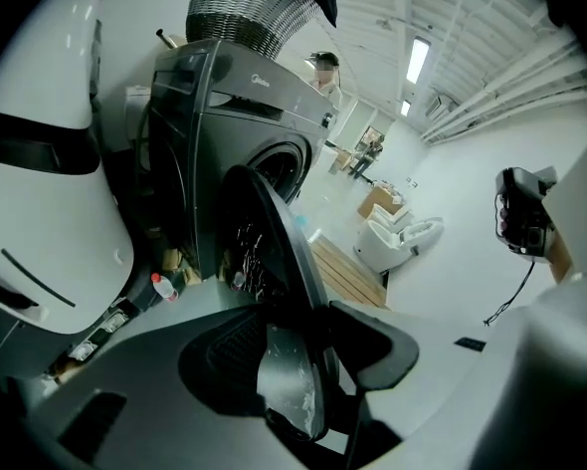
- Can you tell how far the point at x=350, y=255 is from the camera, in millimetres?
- 1767 millimetres
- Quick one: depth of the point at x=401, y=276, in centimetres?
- 141.7 centimetres
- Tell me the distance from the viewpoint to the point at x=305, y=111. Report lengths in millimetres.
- 356 millimetres
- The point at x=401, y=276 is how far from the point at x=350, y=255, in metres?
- 0.635 metres
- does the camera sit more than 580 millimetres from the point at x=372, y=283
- Yes
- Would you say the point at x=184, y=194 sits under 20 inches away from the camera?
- Yes
